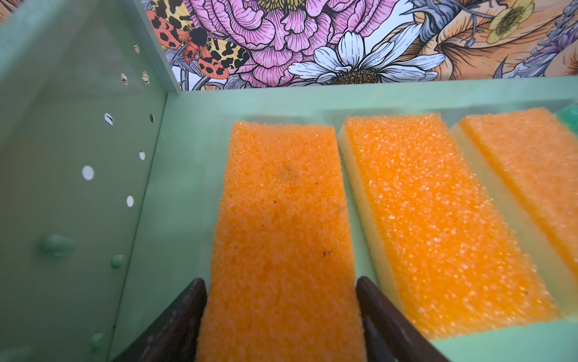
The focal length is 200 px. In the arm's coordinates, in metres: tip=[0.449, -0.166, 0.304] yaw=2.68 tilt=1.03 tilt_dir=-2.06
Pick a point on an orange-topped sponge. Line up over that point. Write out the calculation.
Orange-topped sponge: pixel (281, 311)
Going straight down, the gripper lands at: (280, 292)
Error right in the picture ≈ 0.000 m
Error up in the picture ≈ -0.007 m
Picture right, in the arm's axes = (cos(yaw), sin(yaw)) = (cos(2.68), sin(2.68)) = (-0.895, 0.445)
Picture up, in the arm's axes = (-sin(yaw), cos(yaw)) = (-0.445, -0.895)
Move = error right * picture right + error up * picture up = 0.000 * (-0.895, 0.445) + (-0.007) * (-0.445, -0.895) = (0.003, 0.006) m
New position = tip + move = (0.449, -0.166) + (0.003, 0.006) = (0.452, -0.160) m
Distance to move = sqrt(0.003^2 + 0.006^2) = 0.007 m
Lined up before the move (within 0.02 m)? 0.007 < 0.02, so yes
